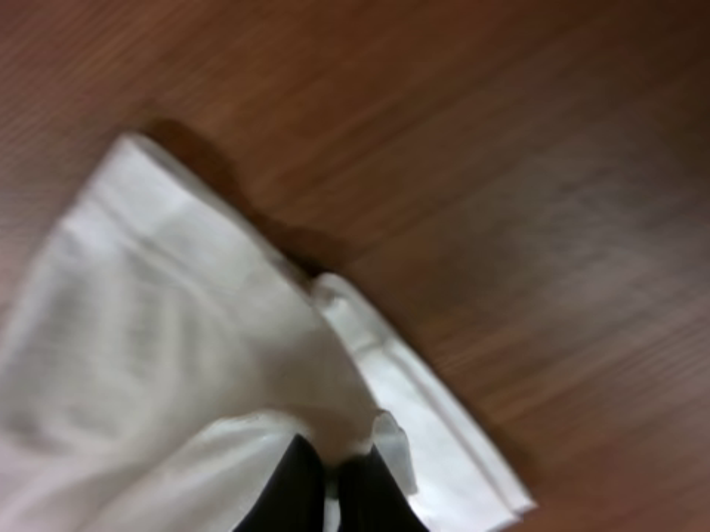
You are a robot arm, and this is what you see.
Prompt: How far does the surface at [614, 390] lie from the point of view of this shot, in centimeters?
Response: 19.1 cm.

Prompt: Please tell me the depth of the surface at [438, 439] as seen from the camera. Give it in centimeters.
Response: 18.8 cm.

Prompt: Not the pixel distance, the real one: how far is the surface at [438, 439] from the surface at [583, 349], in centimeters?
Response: 6.4 cm.

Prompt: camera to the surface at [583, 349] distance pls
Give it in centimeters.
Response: 18.2 cm.

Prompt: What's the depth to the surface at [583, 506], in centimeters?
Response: 21.1 cm.

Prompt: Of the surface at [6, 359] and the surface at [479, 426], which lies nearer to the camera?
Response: The surface at [6, 359].

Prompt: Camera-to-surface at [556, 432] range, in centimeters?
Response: 19.5 cm.

